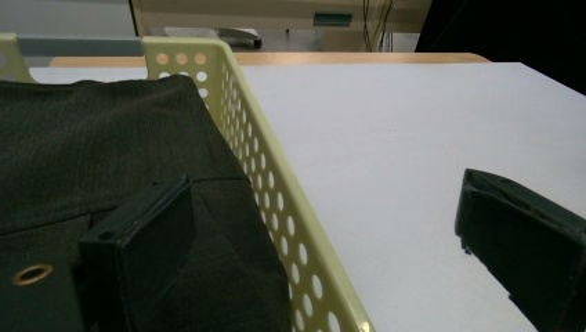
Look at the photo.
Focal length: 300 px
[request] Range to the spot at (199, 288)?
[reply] Depth: 10.6 centimetres.
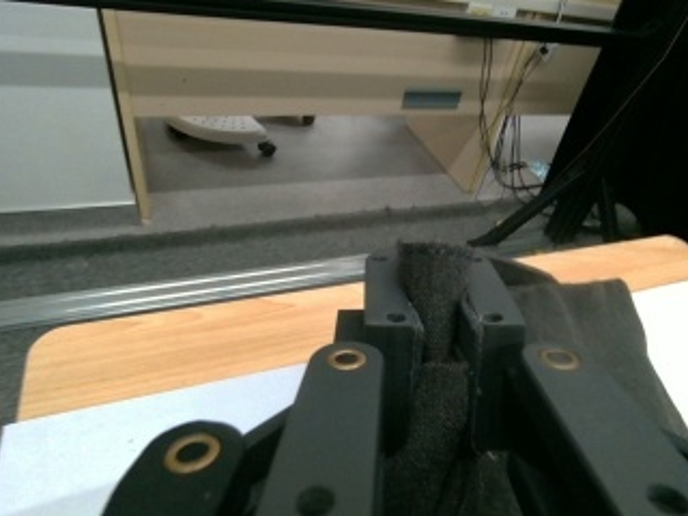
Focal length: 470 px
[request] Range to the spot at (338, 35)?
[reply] Depth: 126.2 centimetres.
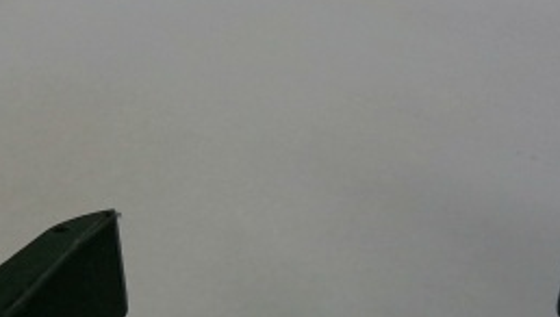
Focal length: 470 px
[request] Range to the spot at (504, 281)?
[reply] Depth: 14.8 centimetres.
